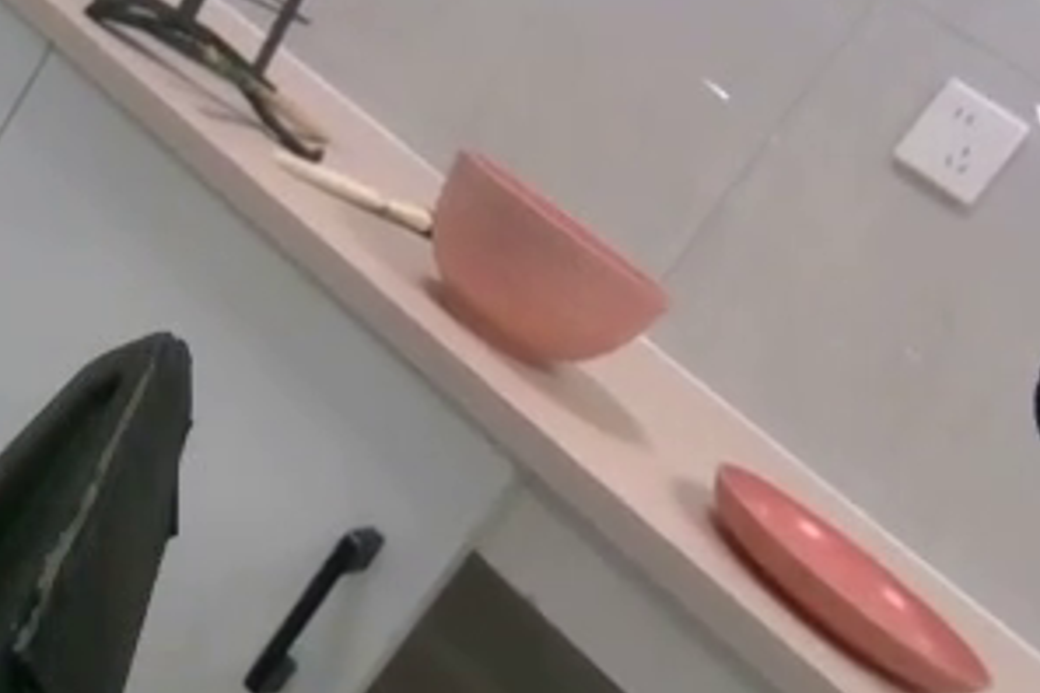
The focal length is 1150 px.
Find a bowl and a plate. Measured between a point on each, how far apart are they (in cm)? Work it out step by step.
Bowl: pixel (555, 299), depth ≈ 59.7 cm
Plate: pixel (828, 575), depth ≈ 54.4 cm
Difference across the image ≈ 18.7 cm
Depth difference = 59.7 - 54.4 = 5.3 cm
Total distance = √(difference across the image² + depth difference²) = √(18.7² + 5.3²) = 19.4 cm
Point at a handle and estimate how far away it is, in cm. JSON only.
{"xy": [358, 544], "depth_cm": 56.3}
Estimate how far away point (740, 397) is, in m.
1.094
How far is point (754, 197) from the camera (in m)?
1.103
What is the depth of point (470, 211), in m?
0.604
